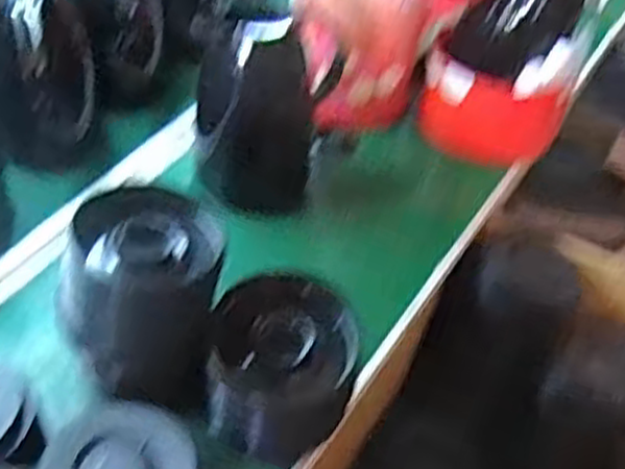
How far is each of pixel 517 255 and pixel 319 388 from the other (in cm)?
35.0

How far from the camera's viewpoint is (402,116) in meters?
1.07

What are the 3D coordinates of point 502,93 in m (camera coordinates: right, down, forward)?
(0.221, -0.164, 0.982)

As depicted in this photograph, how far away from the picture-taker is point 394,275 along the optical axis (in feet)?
2.98

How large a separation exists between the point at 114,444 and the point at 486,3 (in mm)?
664

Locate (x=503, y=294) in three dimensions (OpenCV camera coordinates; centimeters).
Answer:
(21.1, 6.7, 91.7)

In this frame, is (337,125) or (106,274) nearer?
(106,274)

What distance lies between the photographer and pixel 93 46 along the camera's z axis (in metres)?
0.91

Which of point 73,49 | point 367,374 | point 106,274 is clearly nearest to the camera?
point 106,274

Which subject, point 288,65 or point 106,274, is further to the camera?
point 288,65

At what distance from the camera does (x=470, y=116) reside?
3.265 ft

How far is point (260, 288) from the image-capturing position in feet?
2.18

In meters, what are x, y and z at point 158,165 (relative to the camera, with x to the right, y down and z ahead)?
(-0.180, -0.081, 0.945)

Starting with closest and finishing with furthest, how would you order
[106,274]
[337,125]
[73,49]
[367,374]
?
[106,274] < [367,374] < [73,49] < [337,125]

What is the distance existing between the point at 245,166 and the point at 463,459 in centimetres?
42.8

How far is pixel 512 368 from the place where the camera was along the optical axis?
3.042 ft

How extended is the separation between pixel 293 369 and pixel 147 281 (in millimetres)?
139

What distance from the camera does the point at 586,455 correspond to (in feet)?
3.05

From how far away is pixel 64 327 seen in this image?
2.134 feet

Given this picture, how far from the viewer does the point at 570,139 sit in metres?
1.61

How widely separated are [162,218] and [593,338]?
507 millimetres

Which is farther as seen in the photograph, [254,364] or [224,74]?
[224,74]
